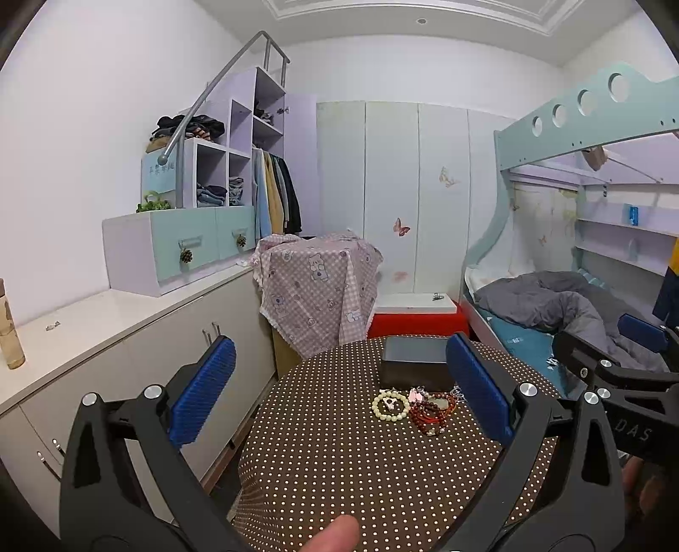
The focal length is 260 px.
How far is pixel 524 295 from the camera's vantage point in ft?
4.322

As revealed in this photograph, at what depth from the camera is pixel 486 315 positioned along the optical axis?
4.507 feet

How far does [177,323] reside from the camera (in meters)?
0.694

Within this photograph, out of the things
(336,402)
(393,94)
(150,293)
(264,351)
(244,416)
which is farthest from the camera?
(393,94)

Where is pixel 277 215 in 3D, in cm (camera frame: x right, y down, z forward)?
(-37.0, -27.8, 148.2)

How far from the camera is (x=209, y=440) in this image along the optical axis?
2.471 feet

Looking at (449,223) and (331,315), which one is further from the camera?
(449,223)

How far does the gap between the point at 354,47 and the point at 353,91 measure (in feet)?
1.491

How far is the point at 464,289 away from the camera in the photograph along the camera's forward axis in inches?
69.81

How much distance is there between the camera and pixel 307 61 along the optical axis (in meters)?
1.679

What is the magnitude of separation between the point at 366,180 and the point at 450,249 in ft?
2.622

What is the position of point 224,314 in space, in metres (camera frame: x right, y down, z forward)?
(-0.465, 0.203, 0.963)

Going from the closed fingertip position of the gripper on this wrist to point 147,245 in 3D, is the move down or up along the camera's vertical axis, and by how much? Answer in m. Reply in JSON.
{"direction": "up", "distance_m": 0.093}

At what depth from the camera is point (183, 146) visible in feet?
2.706

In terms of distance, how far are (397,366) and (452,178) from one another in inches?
66.19

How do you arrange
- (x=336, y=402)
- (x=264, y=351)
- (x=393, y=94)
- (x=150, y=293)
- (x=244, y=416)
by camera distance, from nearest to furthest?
(x=336, y=402) < (x=150, y=293) < (x=244, y=416) < (x=264, y=351) < (x=393, y=94)

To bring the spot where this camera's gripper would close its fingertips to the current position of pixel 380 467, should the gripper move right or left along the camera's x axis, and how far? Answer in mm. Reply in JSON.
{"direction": "right", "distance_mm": 52}

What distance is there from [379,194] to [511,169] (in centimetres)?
105.4

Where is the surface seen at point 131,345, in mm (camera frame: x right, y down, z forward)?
(-547, 214, 497)

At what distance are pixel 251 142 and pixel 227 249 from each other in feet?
2.067

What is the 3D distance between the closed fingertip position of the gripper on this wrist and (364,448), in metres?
0.288

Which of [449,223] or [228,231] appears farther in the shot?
[449,223]

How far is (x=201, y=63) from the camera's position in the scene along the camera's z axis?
1.135 metres

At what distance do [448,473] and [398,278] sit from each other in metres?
1.722

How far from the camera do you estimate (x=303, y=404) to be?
40.4 centimetres

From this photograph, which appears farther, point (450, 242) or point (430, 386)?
point (450, 242)

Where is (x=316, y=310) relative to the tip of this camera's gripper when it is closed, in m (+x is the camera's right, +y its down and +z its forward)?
(-0.117, 0.195, 1.128)
